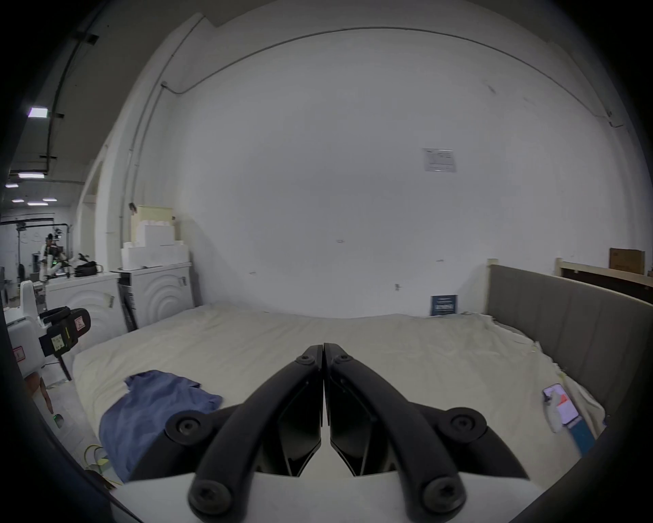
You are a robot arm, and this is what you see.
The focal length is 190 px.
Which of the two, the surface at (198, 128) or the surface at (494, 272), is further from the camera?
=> The surface at (198, 128) is further.
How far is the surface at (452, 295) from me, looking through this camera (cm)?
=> Looks like 103.6cm.
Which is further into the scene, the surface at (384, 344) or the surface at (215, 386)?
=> The surface at (384, 344) is more distant.
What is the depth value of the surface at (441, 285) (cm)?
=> That's 105.2cm.
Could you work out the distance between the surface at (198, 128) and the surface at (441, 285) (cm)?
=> approx 256.6cm
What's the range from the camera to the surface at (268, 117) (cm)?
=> It's about 121.4cm away.
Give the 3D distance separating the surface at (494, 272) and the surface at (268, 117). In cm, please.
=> Roughly 190.2cm.
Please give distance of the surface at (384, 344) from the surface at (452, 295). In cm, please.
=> That's roughly 62.0cm.
